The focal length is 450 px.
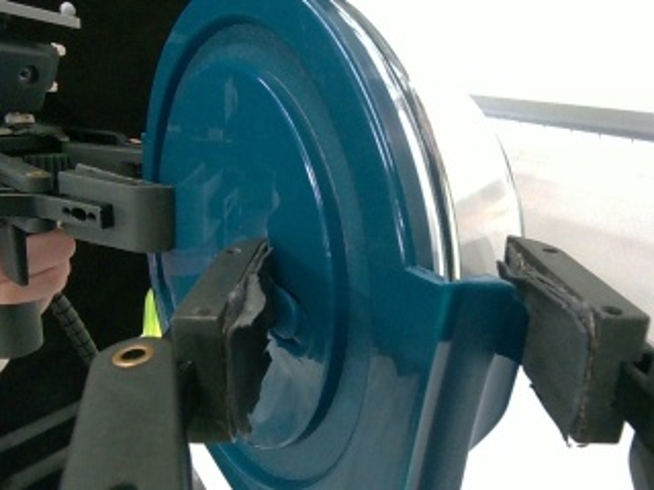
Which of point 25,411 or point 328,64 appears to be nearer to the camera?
point 328,64

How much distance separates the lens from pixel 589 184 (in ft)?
1.151

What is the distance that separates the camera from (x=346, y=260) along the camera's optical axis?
0.083 m

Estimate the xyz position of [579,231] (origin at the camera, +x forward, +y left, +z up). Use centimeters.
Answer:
(33.4, -19.6, 1.0)

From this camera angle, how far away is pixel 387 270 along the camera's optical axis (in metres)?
0.073

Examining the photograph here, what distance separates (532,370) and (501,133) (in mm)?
405

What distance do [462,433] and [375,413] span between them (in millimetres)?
16

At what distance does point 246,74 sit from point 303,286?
2.14 inches

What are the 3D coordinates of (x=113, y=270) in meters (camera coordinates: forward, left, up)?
(1.212, 0.568, -0.068)

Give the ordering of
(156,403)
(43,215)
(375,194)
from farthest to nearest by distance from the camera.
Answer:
(43,215) → (375,194) → (156,403)

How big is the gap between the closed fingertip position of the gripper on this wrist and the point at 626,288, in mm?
264

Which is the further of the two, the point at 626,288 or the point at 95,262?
the point at 95,262

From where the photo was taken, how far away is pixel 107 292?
122.7cm

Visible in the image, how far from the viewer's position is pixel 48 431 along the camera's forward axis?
1.266 metres

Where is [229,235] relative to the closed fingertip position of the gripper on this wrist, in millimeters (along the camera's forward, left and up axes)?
(16, 42, 9)

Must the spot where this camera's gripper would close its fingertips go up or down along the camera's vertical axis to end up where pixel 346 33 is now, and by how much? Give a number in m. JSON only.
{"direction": "up", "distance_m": 0.044}

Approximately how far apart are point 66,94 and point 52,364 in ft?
2.298

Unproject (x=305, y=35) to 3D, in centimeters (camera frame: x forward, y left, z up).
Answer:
(8.5, 0.4, 4.0)

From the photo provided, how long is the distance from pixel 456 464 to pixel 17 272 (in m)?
0.172

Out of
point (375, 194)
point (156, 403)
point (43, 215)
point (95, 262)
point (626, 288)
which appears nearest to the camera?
point (156, 403)

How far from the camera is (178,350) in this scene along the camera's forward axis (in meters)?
0.066

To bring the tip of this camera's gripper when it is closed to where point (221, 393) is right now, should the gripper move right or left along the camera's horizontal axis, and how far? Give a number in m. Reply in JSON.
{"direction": "left", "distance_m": 0.030}

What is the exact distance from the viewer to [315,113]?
0.290 ft

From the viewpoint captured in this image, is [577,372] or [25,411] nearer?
[577,372]

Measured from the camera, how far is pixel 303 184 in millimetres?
90

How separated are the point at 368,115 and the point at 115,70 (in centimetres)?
119.3

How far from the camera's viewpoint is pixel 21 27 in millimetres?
201
